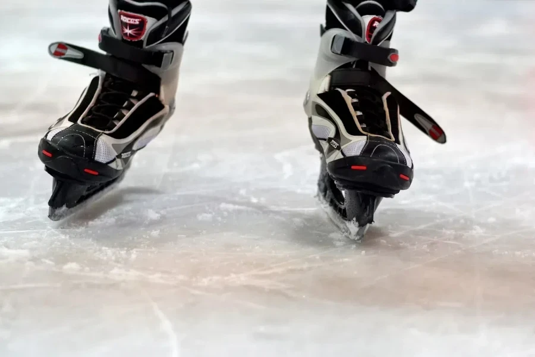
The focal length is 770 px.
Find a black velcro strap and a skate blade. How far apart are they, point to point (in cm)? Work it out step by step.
Black velcro strap: pixel (106, 65), depth ≈ 100.4 cm
Skate blade: pixel (81, 207), depth ≈ 98.1 cm
Offset in the image plane ≈ 18.6 cm
Depth offset = 100.4 - 98.1 = 2.3 cm
Distance = sqrt(offset in the image plane^2 + depth offset^2) = sqrt(18.6^2 + 2.3^2) = 18.7 cm
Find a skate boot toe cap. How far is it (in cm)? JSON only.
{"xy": [74, 142], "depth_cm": 90.7}
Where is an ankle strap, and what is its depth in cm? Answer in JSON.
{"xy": [134, 52], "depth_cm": 100.4}
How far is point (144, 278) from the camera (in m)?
0.83
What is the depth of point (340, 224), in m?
0.96
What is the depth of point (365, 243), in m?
0.93
